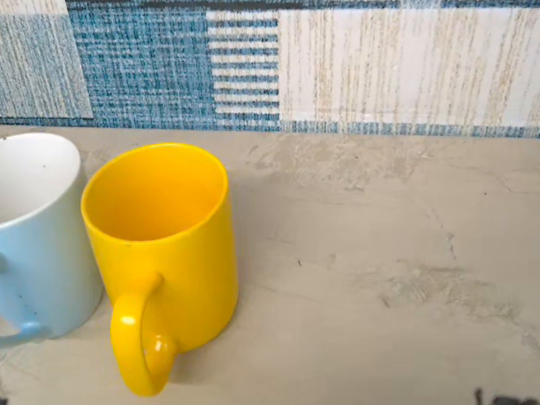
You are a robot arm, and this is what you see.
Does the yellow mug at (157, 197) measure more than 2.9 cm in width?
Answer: Yes
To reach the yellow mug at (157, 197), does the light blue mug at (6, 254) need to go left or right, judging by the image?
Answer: Right
